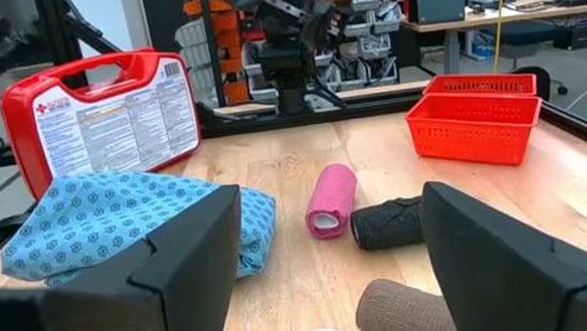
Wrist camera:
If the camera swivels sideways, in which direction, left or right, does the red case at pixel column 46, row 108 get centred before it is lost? Left.
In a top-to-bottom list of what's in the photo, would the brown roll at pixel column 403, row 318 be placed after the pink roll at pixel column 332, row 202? Yes.
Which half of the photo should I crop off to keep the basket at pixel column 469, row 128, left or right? Left.
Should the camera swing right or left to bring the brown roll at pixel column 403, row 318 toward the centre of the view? Right.
